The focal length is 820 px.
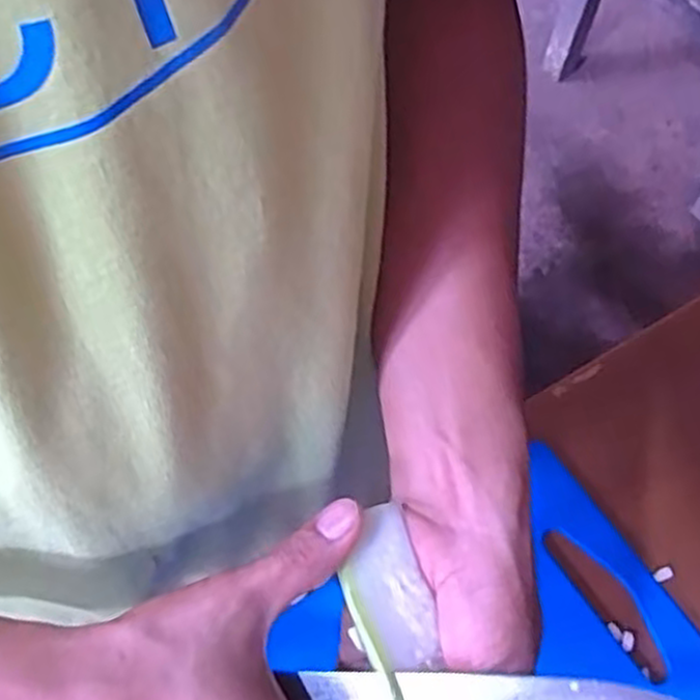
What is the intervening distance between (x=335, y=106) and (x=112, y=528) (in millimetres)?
180

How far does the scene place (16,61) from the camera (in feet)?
0.606

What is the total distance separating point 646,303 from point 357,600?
1394mm

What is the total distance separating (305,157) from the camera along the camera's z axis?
0.244 meters

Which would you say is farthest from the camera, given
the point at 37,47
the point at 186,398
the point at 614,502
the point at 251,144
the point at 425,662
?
the point at 614,502

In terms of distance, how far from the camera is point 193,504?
32.8cm

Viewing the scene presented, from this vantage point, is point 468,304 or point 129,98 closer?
point 129,98

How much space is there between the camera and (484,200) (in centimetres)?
34.5

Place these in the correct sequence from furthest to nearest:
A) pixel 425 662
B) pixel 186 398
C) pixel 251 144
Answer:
pixel 425 662 → pixel 186 398 → pixel 251 144

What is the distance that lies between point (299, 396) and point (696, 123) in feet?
5.815

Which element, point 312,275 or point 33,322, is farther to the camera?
point 312,275

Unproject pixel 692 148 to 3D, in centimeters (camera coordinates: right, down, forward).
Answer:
(75.1, -43.8, 181.6)

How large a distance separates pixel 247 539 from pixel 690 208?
1.486 m

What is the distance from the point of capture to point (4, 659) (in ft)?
0.945

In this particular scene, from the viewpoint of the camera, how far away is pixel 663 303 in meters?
1.581

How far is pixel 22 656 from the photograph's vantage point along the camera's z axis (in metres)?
0.289

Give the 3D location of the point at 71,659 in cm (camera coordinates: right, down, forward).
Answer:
(-10.0, 11.1, 29.2)

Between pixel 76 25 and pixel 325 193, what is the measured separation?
0.096m

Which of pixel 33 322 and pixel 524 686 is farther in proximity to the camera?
pixel 524 686

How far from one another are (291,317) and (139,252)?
0.073 metres

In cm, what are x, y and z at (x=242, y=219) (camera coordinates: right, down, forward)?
(-3.1, -3.8, 24.5)

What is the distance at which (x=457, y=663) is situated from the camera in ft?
1.064

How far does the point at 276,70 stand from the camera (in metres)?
0.218
